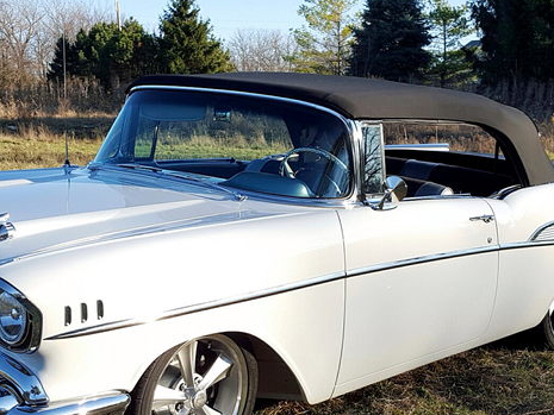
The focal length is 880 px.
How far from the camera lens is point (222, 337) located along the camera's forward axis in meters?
3.17

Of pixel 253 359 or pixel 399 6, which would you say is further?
pixel 399 6

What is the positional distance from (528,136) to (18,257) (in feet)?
10.2

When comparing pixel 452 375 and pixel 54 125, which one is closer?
pixel 452 375

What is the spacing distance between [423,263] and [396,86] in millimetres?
931

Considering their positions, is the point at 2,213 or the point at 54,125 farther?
the point at 54,125

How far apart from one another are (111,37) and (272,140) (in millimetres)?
32608

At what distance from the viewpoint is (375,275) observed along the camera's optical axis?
3.65 meters

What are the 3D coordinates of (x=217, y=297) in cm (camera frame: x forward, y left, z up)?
(304, 21, -31)

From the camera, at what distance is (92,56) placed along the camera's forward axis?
35817 mm

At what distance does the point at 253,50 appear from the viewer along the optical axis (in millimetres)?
51317

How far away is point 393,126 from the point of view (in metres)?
4.15

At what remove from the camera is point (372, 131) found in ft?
12.9

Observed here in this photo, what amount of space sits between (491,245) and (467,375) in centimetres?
77

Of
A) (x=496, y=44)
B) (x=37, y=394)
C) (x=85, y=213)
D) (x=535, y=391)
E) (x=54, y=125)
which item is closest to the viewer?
(x=37, y=394)

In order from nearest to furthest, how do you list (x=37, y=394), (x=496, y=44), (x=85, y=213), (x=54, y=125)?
(x=37, y=394) → (x=85, y=213) → (x=54, y=125) → (x=496, y=44)

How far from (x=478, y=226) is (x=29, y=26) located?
38978 mm

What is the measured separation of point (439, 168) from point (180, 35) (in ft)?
96.9

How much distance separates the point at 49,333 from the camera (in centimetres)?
261

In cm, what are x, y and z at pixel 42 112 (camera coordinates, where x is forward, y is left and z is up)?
(2716, 726, 295)

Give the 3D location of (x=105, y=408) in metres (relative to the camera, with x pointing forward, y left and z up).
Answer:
(2.73, 0.54, -0.64)

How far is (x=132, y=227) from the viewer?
10.2ft

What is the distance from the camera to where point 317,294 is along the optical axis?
134 inches
